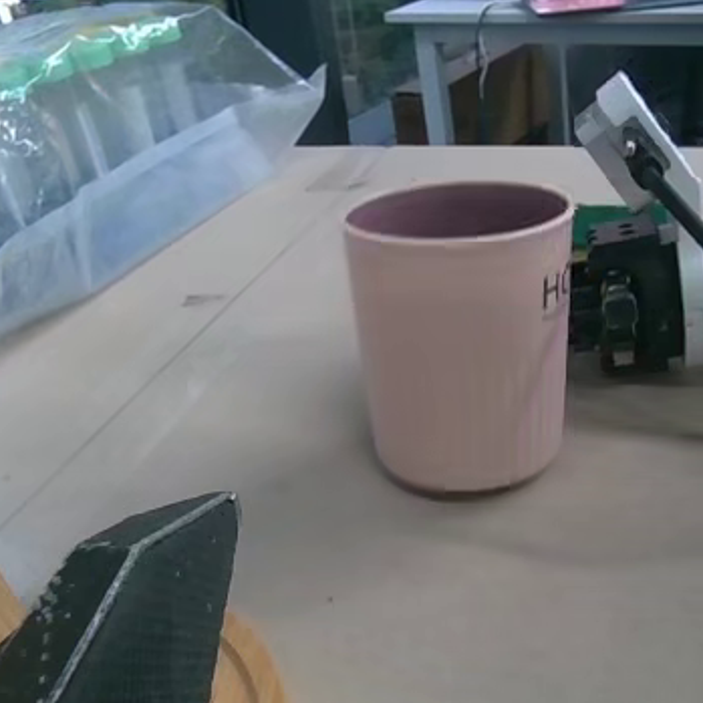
1. Where in the image do you see the mug, and how far from the camera (in inches)? Don't guess: give 'not visible' if it isn't shown.
(464,333), 10.4 inches
